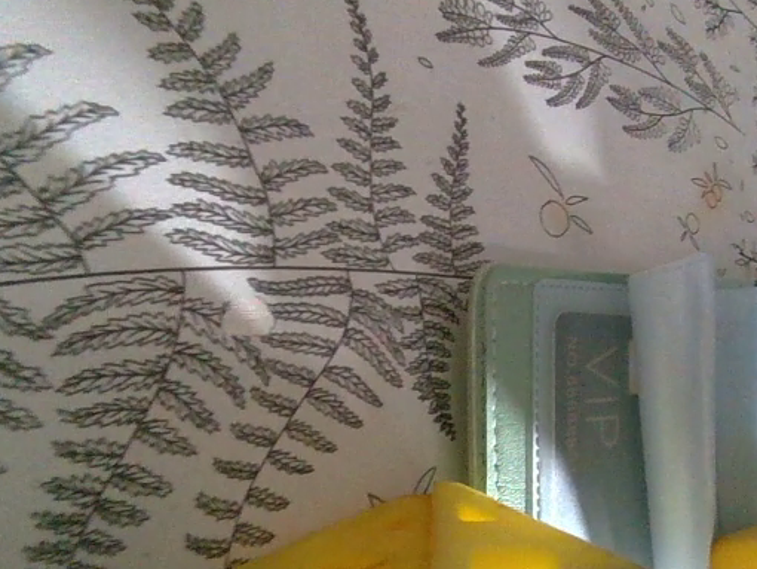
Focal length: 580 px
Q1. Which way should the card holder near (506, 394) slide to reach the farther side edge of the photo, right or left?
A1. left

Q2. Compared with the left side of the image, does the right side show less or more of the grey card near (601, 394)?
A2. more

